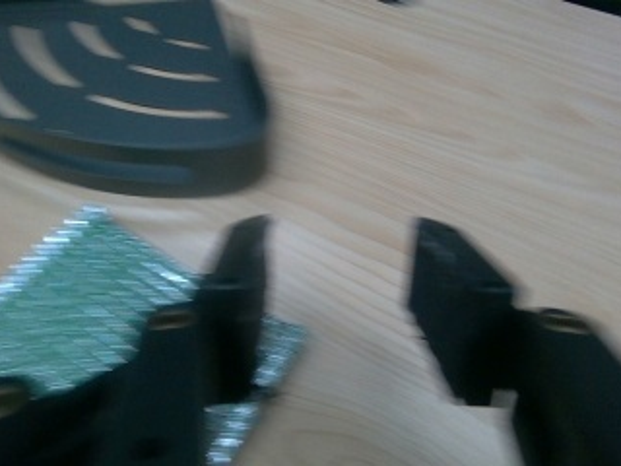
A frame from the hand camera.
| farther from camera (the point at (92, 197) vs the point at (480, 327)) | point at (92, 197) |
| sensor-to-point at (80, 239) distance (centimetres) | 22.2 |
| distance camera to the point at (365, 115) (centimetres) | 29.9 |
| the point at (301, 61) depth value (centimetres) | 32.7 |
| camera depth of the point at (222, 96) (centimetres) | 29.4 |
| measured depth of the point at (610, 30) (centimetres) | 39.6 |
